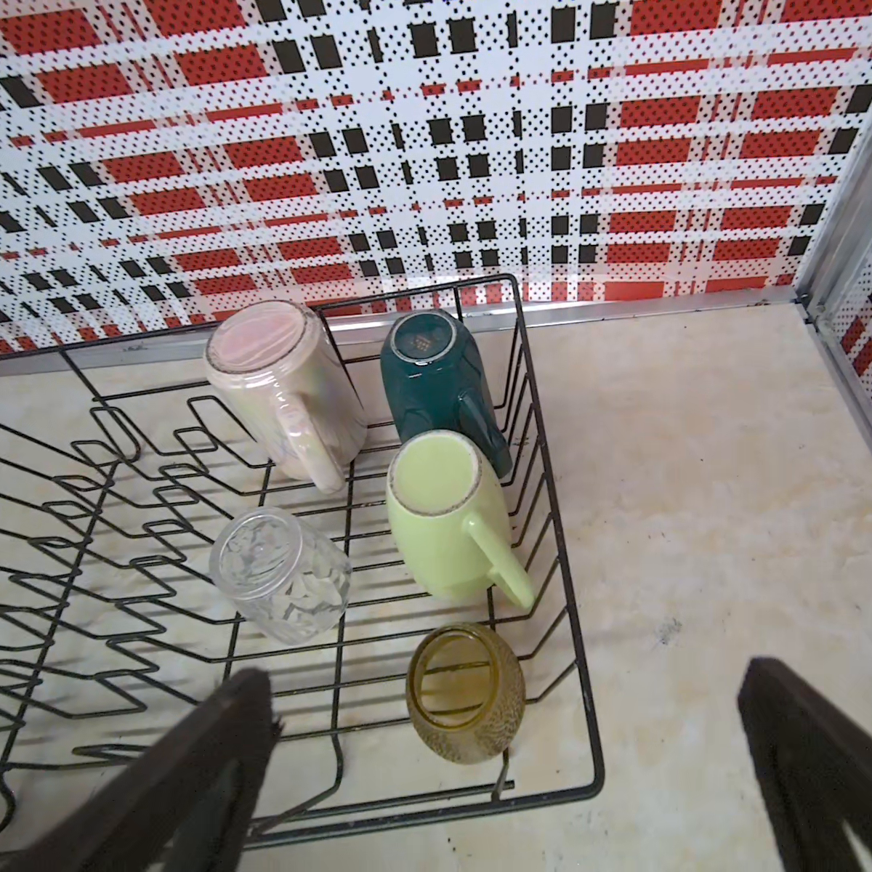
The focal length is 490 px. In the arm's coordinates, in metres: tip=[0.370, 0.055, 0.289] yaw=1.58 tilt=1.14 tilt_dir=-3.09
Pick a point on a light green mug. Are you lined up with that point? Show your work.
Light green mug: at (445, 528)
Going straight down, the gripper lands at: (542, 799)
Gap right in the image ≈ -0.047 m
Gap up in the image ≈ 0.115 m
Image right, in the arm's axes = (cos(yaw), sin(yaw)) = (cos(1.58), sin(1.58)) = (-0.009, 1.000)
Image up, in the arm's axes = (-sin(yaw), cos(yaw)) = (-1.000, -0.009)
Move = gap right * image right + gap up * image up = -0.047 * (-0.009, 1.000) + 0.115 * (-1.000, -0.009) = (-0.115, -0.048) m
Target = tip + move = (0.370, 0.055) + (-0.115, -0.048) = (0.255, 0.007) m
Distance to move = sqrt((-0.115)^2 + (-0.048)^2) = 0.125 m
Lined up (within 0.02 m)? 0.125 >= 0.02, so no
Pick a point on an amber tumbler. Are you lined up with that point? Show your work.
Amber tumbler: at (463, 695)
Going straight down, the gripper lands at: (542, 799)
Gap right in the image ≈ -0.040 m
Gap up in the image ≈ 0.040 m
Image right, in the arm's axes = (cos(yaw), sin(yaw)) = (cos(1.58), sin(1.58)) = (-0.009, 1.000)
Image up, in the arm's axes = (-sin(yaw), cos(yaw)) = (-1.000, -0.009)
Move = gap right * image right + gap up * image up = -0.040 * (-0.009, 1.000) + 0.040 * (-1.000, -0.009) = (-0.040, -0.040) m
Target = tip + move = (0.370, 0.055) + (-0.040, -0.040) = (0.330, 0.015) m
Distance to move = sqrt((-0.040)^2 + (-0.040)^2) = 0.057 m
Lined up (within 0.02 m)? 0.057 >= 0.02, so no
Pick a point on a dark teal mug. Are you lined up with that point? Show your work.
Dark teal mug: at (434, 386)
Going straight down, the gripper lands at: (542, 799)
Gap right in the image ≈ -0.060 m
Gap up in the image ≈ 0.213 m
Image right, in the arm's axes = (cos(yaw), sin(yaw)) = (cos(1.58), sin(1.58)) = (-0.009, 1.000)
Image up, in the arm's axes = (-sin(yaw), cos(yaw)) = (-1.000, -0.009)
Move = gap right * image right + gap up * image up = -0.060 * (-0.009, 1.000) + 0.213 * (-1.000, -0.009) = (-0.212, -0.062) m
Target = tip + move = (0.370, 0.055) + (-0.212, -0.062) = (0.158, -0.007) m
Distance to move = sqrt((-0.212)^2 + (-0.062)^2) = 0.221 m
Lined up (within 0.02 m)? 0.221 >= 0.02, so no
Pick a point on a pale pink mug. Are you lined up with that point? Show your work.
Pale pink mug: at (285, 394)
Going straight down, the gripper lands at: (542, 799)
Gap right in the image ≈ -0.164 m
Gap up in the image ≈ 0.211 m
Image right, in the arm's axes = (cos(yaw), sin(yaw)) = (cos(1.58), sin(1.58)) = (-0.009, 1.000)
Image up, in the arm's axes = (-sin(yaw), cos(yaw)) = (-1.000, -0.009)
Move = gap right * image right + gap up * image up = -0.164 * (-0.009, 1.000) + 0.211 * (-1.000, -0.009) = (-0.210, -0.166) m
Target = tip + move = (0.370, 0.055) + (-0.210, -0.166) = (0.160, -0.111) m
Distance to move = sqrt((-0.210)^2 + (-0.166)^2) = 0.268 m
Lined up (within 0.02 m)? 0.268 >= 0.02, so no
